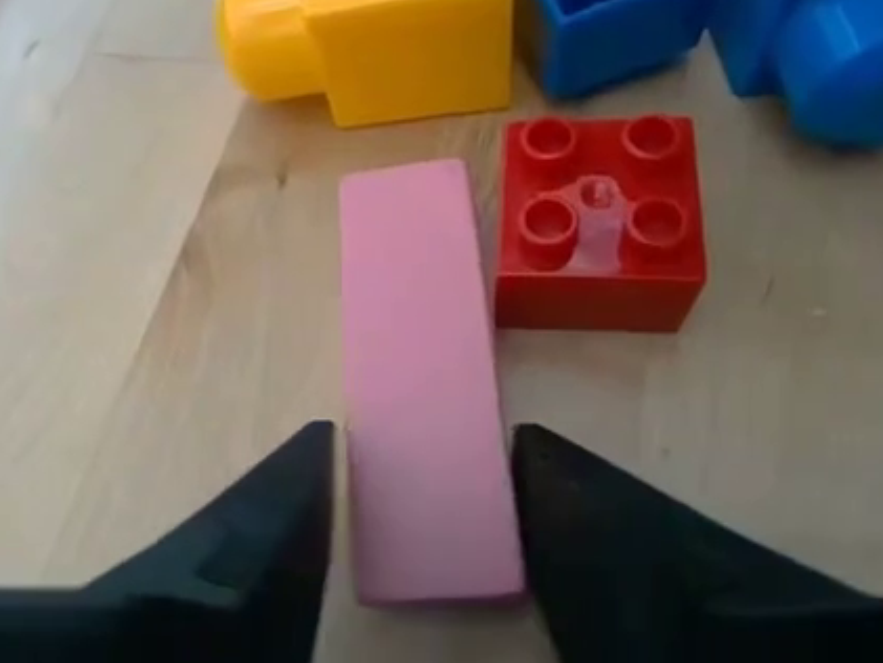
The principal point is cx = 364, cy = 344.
Work out the vector from the gripper's fingertips to the pink bar, giving x, y, z in meters along the camera axes x right, y up, z backward.
[0.000, -0.001, 0.010]
